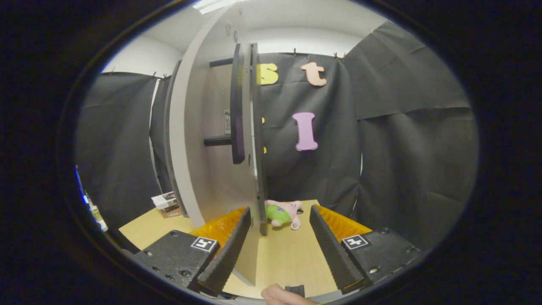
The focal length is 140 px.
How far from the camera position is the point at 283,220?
586 millimetres

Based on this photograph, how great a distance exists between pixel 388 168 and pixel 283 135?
0.79 meters

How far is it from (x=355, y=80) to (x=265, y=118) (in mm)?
831

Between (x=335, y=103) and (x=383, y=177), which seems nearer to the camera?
(x=383, y=177)

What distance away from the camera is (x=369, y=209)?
77.6 centimetres

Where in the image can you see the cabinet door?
(211, 140)

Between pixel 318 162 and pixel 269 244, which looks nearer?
pixel 269 244

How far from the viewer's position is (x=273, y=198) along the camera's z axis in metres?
1.06

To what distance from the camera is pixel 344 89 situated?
896mm

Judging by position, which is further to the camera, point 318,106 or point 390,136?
point 318,106

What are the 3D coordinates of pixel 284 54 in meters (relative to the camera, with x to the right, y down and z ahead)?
(0.084, -1.043, 0.902)

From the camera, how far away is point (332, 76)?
0.89m

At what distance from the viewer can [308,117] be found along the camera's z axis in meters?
0.95

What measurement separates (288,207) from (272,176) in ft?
1.26

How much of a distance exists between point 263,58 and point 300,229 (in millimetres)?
1446

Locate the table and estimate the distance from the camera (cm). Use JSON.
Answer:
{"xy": [288, 254], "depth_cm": 39.2}

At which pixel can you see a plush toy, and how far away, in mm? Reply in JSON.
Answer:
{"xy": [284, 214], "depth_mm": 607}

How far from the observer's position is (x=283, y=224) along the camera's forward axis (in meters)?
0.62

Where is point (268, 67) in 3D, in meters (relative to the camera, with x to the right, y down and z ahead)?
(-0.053, -0.820, 0.907)

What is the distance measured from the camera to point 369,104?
72.7cm
